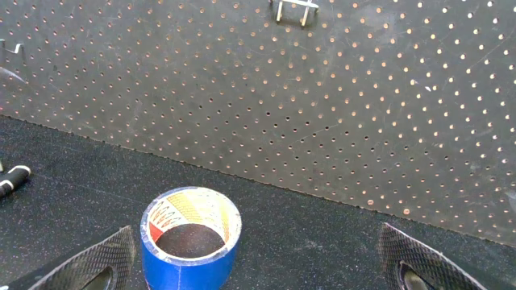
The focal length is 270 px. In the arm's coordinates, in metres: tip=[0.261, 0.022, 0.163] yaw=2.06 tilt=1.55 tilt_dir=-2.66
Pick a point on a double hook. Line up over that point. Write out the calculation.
Double hook: pixel (304, 16)
Where the gripper would land: below the picture
Error right in the picture ≈ 0.034 m
Error up in the picture ≈ 0.244 m
Picture right, in the arm's axes = (cos(yaw), sin(yaw)) = (cos(2.06), sin(2.06)) = (-0.470, 0.883)
Picture up, in the arm's axes = (-sin(yaw), cos(yaw)) = (-0.883, -0.470)
Move = error right × picture right + error up × picture up = 0.034 × (-0.470, 0.883) + 0.244 × (-0.883, -0.470) = (-0.231, -0.085) m
New position = tip + move = (0.261, 0.022) + (-0.231, -0.085) = (0.030, -0.063) m
Distance to move = √((-0.231)² + (-0.085)²) = 0.246 m
Lined up before the move (within 0.02 m)? 0.246 ≥ 0.02, so no
